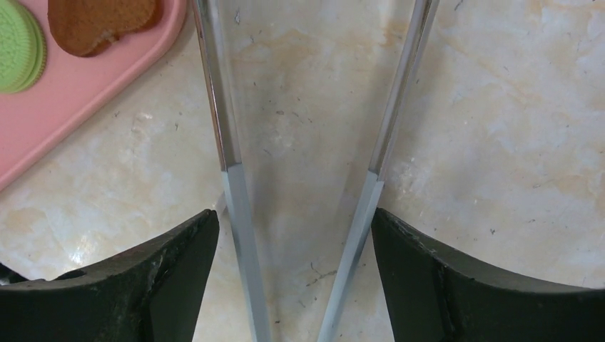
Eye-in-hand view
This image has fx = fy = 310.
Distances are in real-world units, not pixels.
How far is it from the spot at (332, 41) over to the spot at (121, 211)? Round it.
~5 inches
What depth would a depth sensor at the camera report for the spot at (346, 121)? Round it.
~6 inches
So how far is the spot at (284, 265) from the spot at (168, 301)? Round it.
~3 inches
